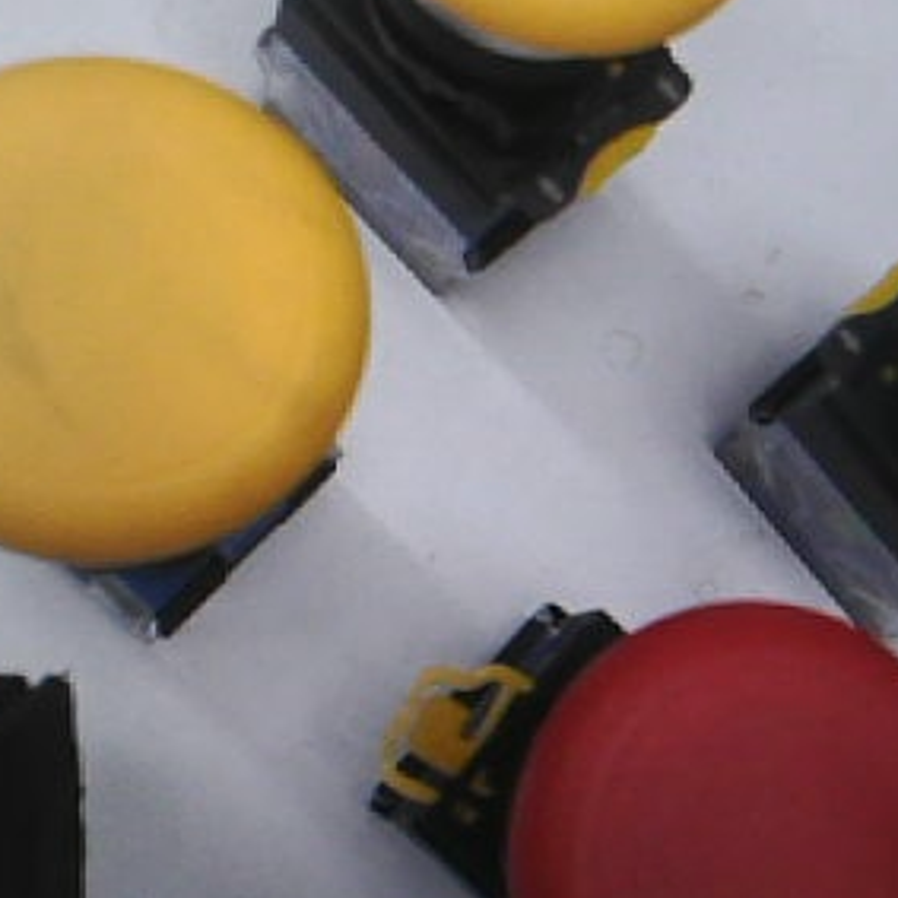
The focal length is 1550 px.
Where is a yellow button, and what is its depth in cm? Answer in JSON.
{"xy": [93, 274], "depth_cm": 11.3}
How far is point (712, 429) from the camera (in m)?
0.204
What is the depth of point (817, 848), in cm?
11.8
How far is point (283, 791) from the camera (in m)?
0.180
